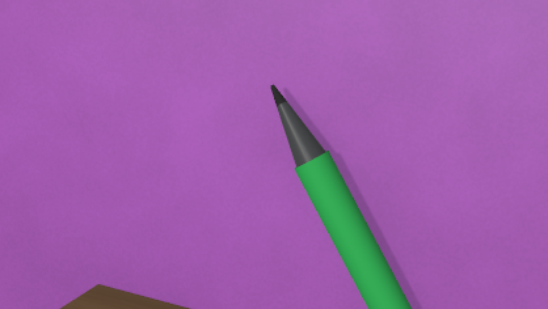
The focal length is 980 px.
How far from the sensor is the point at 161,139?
0.854 feet

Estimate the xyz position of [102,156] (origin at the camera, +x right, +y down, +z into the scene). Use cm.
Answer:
(-4.6, 0.1, 26.6)

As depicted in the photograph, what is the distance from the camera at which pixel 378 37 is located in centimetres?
23.8

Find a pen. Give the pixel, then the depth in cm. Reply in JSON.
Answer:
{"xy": [383, 296], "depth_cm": 23.9}

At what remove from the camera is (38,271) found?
0.279 metres

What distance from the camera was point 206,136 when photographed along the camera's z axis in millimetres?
256

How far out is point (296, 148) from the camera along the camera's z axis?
24.1 centimetres

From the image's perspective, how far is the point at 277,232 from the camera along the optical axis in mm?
255

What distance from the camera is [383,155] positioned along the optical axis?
0.243 m

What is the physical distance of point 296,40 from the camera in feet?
0.802
